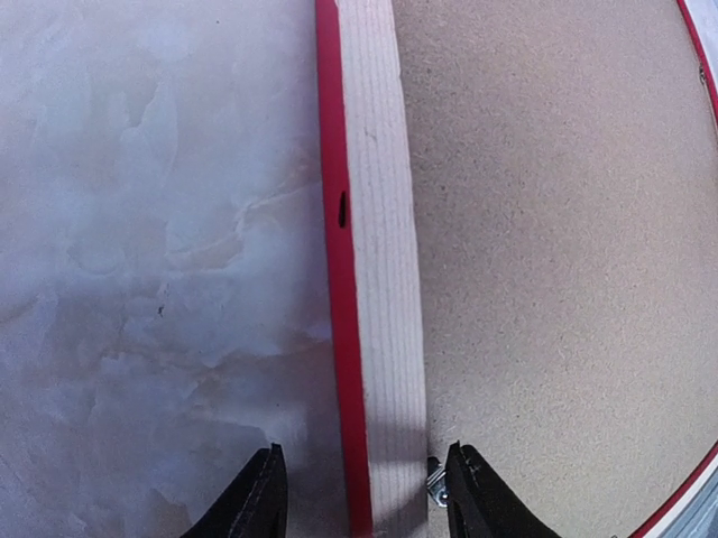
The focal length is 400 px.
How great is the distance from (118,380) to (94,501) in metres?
0.037

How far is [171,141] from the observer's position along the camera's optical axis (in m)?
0.088

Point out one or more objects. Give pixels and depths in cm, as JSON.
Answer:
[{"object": "small metal clip", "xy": [435, 483], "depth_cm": 10.4}]

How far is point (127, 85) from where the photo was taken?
0.273ft

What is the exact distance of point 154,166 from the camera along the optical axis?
0.087 m

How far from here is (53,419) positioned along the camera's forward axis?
74mm

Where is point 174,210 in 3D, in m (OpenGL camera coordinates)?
(-0.045, 0.015, -0.089)

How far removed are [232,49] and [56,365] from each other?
3.73 inches

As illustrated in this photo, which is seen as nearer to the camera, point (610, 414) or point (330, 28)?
point (330, 28)

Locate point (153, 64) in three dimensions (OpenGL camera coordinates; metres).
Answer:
(-0.055, 0.054, -0.085)

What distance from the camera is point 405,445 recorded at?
9.3cm

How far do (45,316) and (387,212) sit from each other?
89mm

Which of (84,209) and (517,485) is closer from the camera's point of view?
(84,209)

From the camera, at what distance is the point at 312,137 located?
0.334 feet

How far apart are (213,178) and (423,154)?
60 mm

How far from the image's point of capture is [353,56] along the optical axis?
9.4cm

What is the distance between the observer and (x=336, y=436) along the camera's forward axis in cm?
10.2

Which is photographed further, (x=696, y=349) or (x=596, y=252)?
(x=696, y=349)
